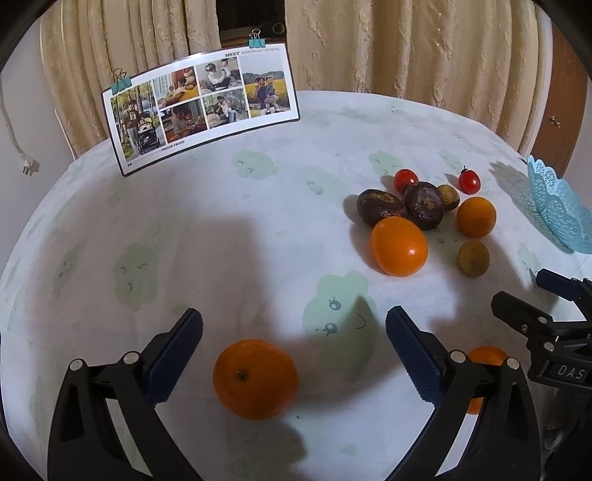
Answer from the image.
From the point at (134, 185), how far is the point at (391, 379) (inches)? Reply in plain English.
The 3D distance between the point at (134, 185) and the point at (391, 379) comes to 12.9 inches.
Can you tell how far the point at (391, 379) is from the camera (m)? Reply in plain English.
The depth of the point at (391, 379) is 0.099 metres.
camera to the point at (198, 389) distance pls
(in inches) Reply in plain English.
Along the camera's viewing axis, the point at (198, 389) is 3.9 inches out.
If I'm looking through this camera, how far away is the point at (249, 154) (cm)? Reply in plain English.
The point at (249, 154) has a depth from the camera of 25.6 centimetres.
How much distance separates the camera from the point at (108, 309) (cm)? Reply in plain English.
From the viewpoint of this photo, the point at (108, 309) is 12.6 centimetres away.
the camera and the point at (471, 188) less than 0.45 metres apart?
Yes
